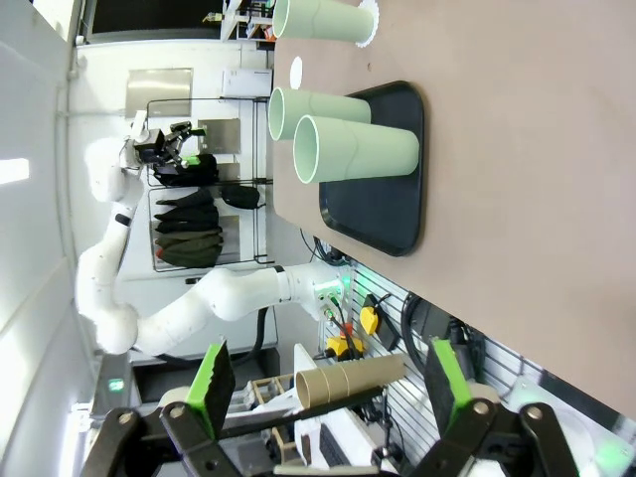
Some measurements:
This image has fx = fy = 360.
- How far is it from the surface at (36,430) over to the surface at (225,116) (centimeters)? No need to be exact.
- 391 centimeters
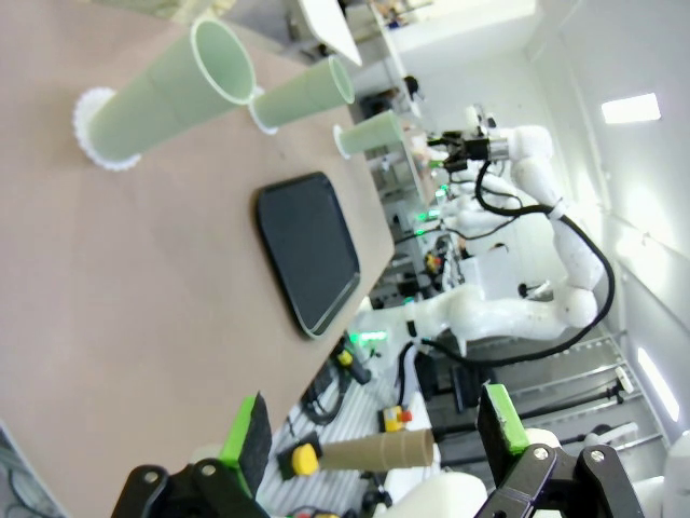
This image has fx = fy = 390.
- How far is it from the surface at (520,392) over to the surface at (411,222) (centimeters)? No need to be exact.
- 273 centimeters
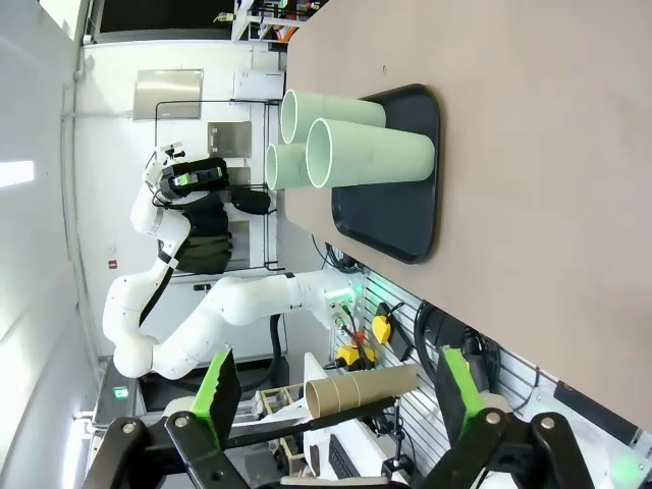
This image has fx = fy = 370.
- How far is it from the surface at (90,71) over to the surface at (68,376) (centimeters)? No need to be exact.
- 357 centimeters
